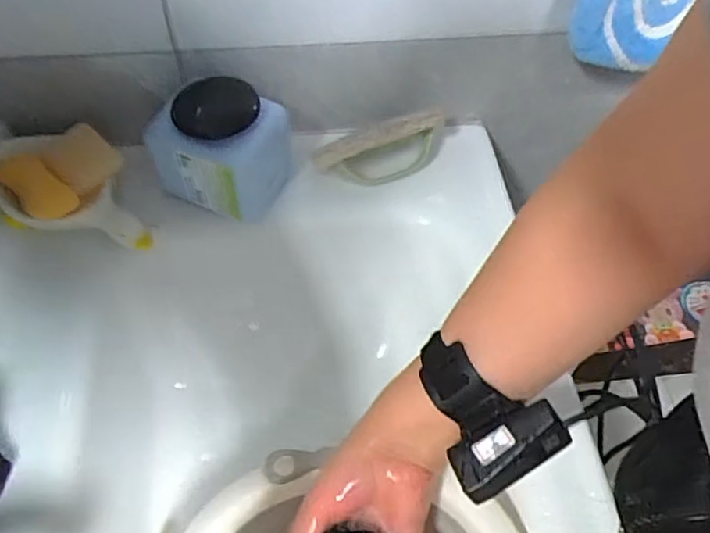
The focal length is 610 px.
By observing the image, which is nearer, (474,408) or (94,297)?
(474,408)

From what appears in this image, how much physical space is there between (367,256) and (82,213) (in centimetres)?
25.5

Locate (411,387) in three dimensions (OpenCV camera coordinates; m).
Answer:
(0.038, 0.081, 0.406)

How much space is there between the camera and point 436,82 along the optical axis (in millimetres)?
593

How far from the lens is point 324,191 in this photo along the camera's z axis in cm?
57.8

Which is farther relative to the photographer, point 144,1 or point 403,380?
point 144,1

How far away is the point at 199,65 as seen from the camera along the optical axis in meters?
0.54

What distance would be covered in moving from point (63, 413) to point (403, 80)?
0.43 metres

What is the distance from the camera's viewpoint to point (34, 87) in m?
0.54

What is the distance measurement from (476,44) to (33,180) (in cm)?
40.9

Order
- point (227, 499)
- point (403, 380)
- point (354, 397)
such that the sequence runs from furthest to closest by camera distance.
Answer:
point (354, 397), point (227, 499), point (403, 380)

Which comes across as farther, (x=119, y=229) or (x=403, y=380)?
(x=119, y=229)

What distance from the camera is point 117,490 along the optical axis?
543 millimetres

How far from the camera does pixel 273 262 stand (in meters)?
0.57

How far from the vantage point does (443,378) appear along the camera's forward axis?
1.258 feet

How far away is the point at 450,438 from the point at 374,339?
0.20 m

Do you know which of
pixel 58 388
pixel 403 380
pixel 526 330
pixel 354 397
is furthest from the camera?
pixel 354 397

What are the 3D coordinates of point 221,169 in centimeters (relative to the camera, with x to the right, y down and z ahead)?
(-10.9, -7.9, 49.8)

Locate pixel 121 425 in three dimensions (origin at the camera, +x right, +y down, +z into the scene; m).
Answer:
(-0.211, 0.144, 0.549)

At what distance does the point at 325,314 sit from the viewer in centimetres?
58.8

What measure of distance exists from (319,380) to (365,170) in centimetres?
20.9

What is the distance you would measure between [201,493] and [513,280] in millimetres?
382

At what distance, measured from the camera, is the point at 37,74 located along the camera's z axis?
528 mm
